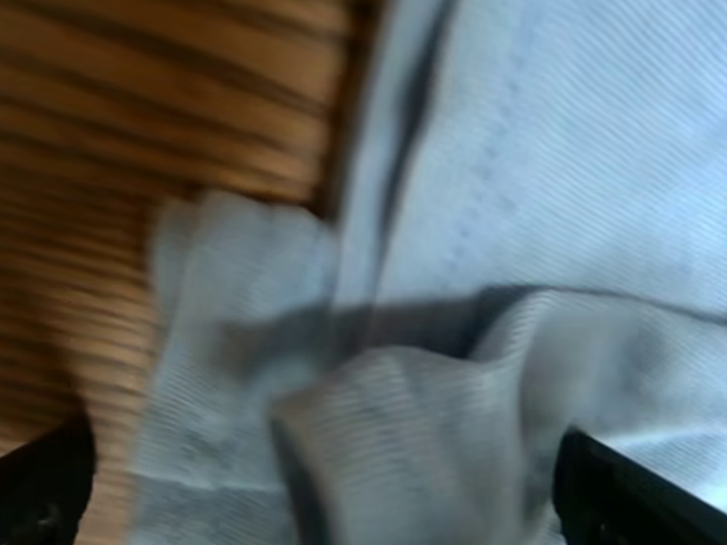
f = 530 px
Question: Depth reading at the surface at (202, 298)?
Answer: About 0.083 m

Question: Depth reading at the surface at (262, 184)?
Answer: About 0.077 m

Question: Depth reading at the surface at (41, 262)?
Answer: About 0.077 m

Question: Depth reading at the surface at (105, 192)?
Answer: About 0.074 m

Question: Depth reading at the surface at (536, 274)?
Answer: About 0.090 m

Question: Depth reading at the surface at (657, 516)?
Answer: About 0.070 m

